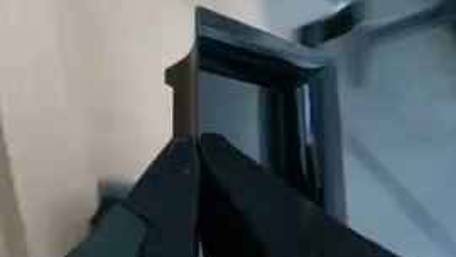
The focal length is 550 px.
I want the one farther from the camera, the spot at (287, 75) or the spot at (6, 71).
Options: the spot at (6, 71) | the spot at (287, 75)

the spot at (6, 71)

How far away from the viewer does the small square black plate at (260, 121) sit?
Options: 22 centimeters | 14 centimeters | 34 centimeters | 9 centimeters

14 centimeters

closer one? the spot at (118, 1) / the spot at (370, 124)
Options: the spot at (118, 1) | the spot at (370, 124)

the spot at (118, 1)

